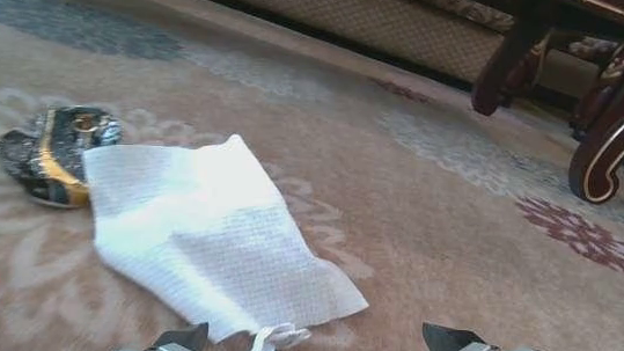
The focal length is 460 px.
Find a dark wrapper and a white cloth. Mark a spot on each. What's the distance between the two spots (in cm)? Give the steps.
Dark wrapper: at (51, 154), depth ~ 34.5 cm
White cloth: at (208, 238), depth ~ 29.8 cm
Gap across the image ~ 14.4 cm
Depth gap = 34.5 - 29.8 = 4.7 cm
Total distance = sqrt(gap across the image**2 + depth gap**2) = sqrt(14.4**2 + 4.7**2) = 15.1 cm
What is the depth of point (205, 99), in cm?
68.1
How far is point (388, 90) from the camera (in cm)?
128.3
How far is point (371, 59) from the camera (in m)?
1.834
